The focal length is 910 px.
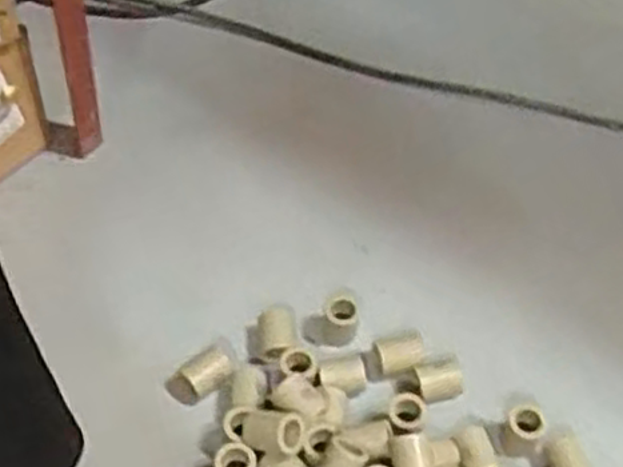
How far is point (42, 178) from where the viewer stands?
0.80 m

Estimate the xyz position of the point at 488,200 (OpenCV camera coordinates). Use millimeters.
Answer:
(157, -29, 806)

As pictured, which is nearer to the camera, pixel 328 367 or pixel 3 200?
pixel 328 367

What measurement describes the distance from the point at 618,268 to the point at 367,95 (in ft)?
0.90

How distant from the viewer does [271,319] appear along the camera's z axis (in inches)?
28.37

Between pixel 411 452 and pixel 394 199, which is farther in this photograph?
pixel 394 199

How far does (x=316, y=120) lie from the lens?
0.85 metres

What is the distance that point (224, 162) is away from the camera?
82.8cm

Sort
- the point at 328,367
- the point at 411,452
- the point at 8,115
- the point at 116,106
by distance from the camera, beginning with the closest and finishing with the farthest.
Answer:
the point at 411,452, the point at 328,367, the point at 8,115, the point at 116,106

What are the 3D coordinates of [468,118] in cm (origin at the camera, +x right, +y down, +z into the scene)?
(14.9, -10.9, 86.4)

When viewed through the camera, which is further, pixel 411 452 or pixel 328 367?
pixel 328 367

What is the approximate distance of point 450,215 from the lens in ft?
2.61

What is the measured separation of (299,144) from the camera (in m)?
0.84

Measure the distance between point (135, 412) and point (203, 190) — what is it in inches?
8.81

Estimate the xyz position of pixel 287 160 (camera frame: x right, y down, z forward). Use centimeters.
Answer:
(-2.2, -6.6, 83.0)

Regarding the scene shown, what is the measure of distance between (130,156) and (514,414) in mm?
409

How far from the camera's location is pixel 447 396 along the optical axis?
0.68m

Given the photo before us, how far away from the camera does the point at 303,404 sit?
631 mm

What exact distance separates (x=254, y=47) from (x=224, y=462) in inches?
16.94

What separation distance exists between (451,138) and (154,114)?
27.6cm

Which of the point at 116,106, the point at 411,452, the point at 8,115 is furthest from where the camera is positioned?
the point at 116,106

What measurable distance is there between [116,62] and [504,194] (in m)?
0.39

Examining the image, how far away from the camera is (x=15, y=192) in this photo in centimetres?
78.2
